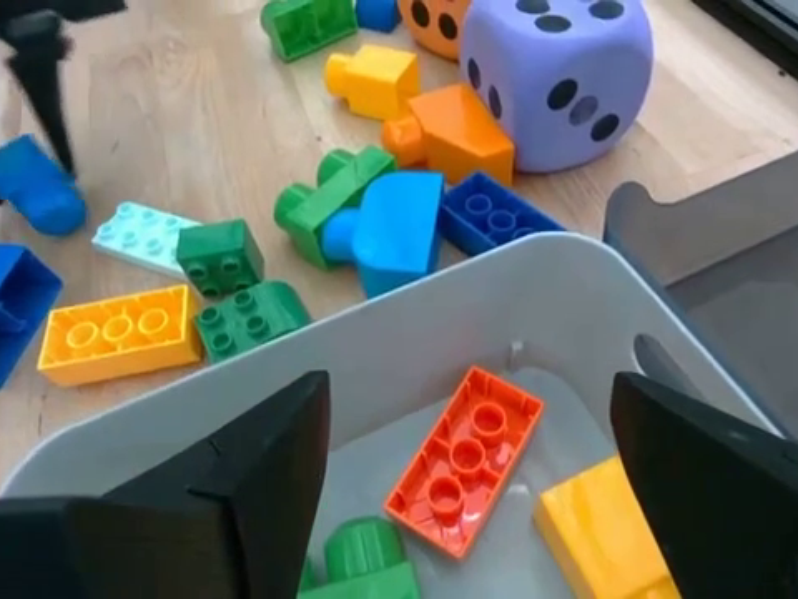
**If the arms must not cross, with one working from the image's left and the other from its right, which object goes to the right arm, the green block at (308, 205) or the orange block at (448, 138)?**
the orange block

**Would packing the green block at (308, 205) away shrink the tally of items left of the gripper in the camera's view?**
yes

